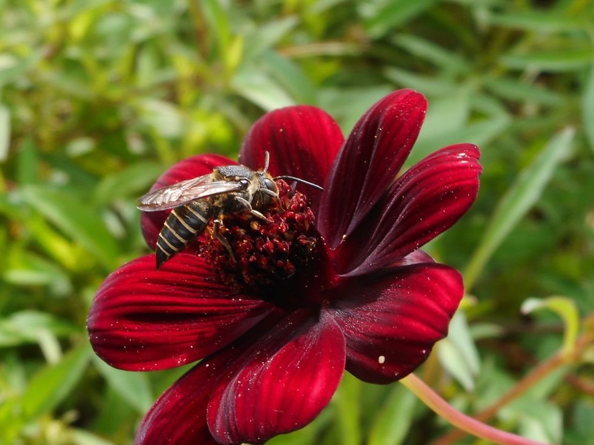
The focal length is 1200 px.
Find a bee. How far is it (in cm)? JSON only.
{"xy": [211, 205], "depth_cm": 10.3}
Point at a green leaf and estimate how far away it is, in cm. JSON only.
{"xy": [518, 202], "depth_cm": 13.1}
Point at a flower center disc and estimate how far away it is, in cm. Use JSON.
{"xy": [262, 245], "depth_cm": 10.6}
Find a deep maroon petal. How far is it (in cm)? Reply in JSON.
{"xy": [167, 313], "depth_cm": 10.7}
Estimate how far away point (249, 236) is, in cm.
10.7
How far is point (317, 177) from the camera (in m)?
0.110
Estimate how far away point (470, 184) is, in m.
0.094
